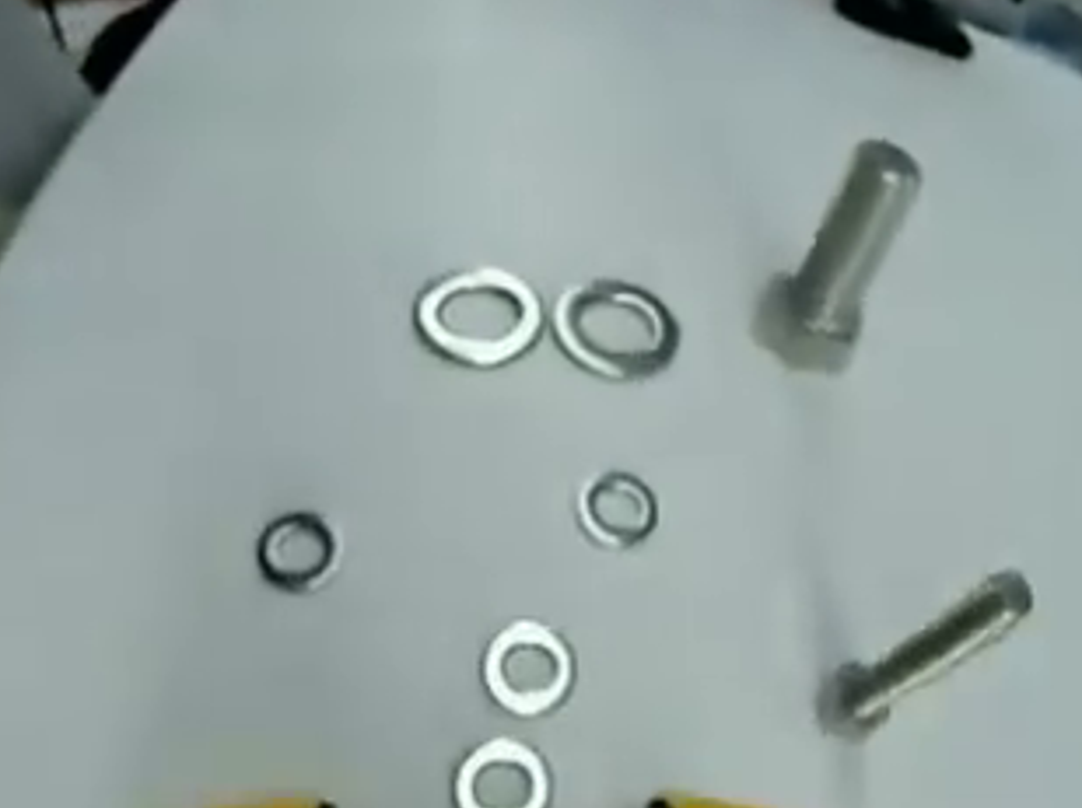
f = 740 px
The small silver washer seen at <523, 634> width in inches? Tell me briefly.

0.7 in or so.

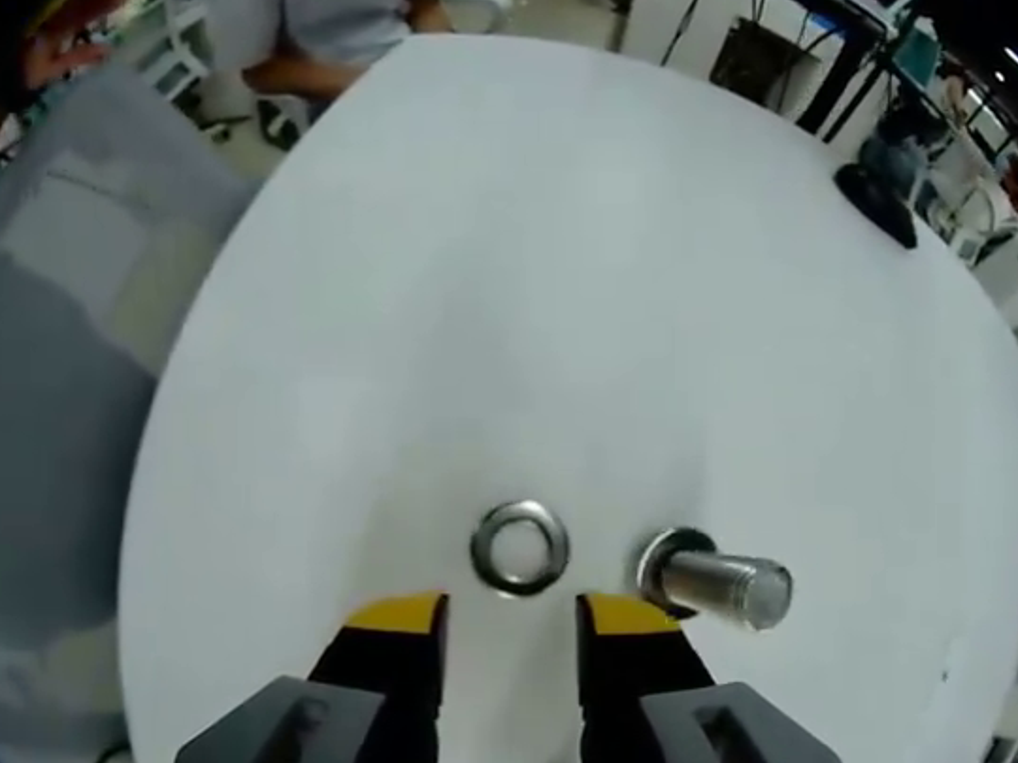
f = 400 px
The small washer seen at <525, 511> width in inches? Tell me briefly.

1.4 in or so.

